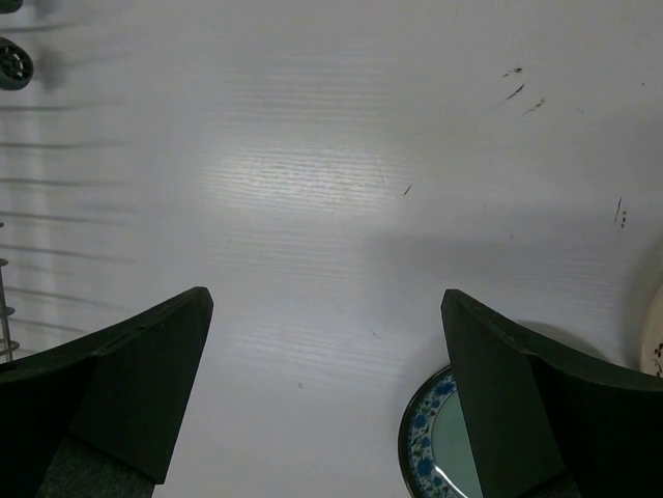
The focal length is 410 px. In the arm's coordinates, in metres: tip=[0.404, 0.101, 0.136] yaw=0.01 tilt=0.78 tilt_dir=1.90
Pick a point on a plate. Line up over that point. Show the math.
Plate: at (438, 469)
Going straight down, the gripper lands at: (388, 251)
Offset right in the image ≈ 0.038 m
Offset up in the image ≈ -0.146 m
Image right, in the arm's axes = (cos(yaw), sin(yaw)) = (cos(0.01), sin(0.01)) = (1.000, 0.010)
Image up, in the arm's axes = (-sin(yaw), cos(yaw)) = (-0.010, 1.000)
Move = offset right · image right + offset up · image up = 0.038 · (1.000, 0.010) + (-0.146) · (-0.010, 1.000) = (0.039, -0.146) m
Goal = tip + move = (0.404, 0.101) + (0.039, -0.146) = (0.443, -0.045) m
Distance to move = √(0.039² + (-0.146)²) = 0.151 m
Lined up to begin with (within 0.02 m)? 0.151 ≥ 0.02, so no
